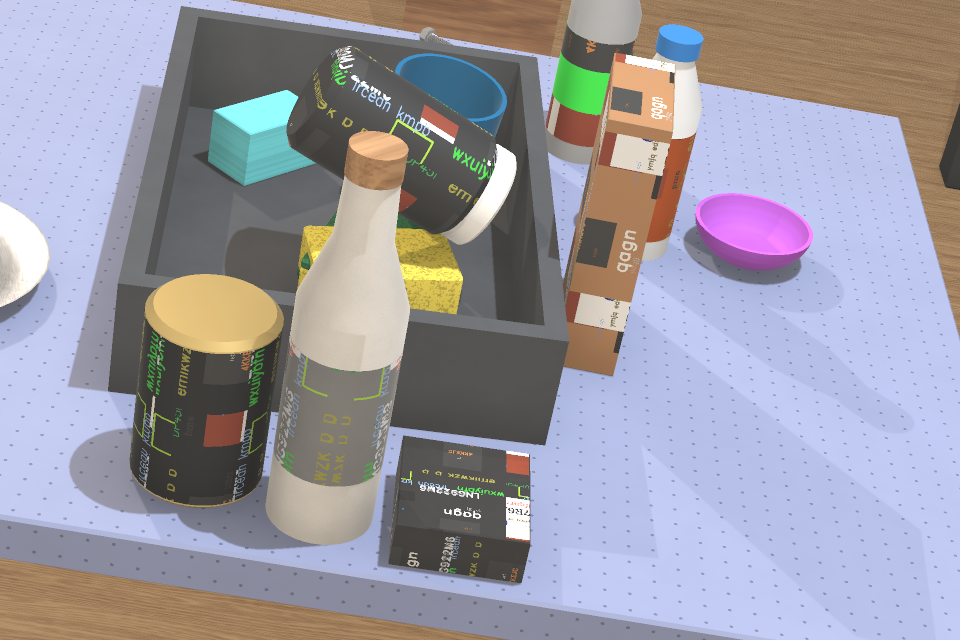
Can you tell how far the spot at pixel (686, 162) is from the camera? Tell me briefly.
That's 1.44 meters.

camera to the block at (255, 139) distance pls
Tell me briefly.
Estimated at 1.44 meters.

How far back from the lens is the jar at (437, 139)? Tell me briefly.
Estimated at 1.29 meters.

What is the Euclidean distance between the bowl at (752, 231) and the jar at (437, 139)? Tell me briefly.
It's about 0.32 meters.

How far does the camera sit from the box at (617, 209)? Tell me briefly.
The depth is 1.27 meters.

Find the depth of the bowl at (752, 231). Tell me briefly.
It's roughly 1.52 meters from the lens.

